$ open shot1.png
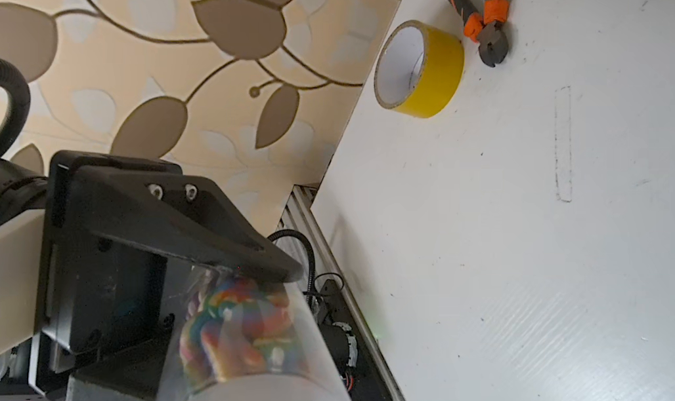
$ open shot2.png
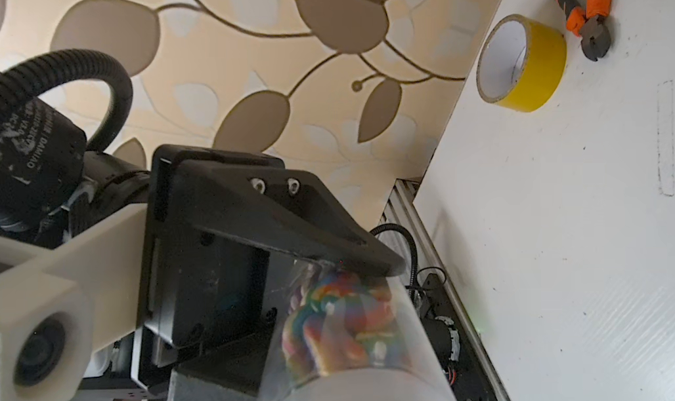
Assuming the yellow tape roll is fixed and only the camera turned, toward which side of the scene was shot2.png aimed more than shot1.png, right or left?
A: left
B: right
A

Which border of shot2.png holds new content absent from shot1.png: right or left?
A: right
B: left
B

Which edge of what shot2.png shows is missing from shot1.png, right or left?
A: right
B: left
B

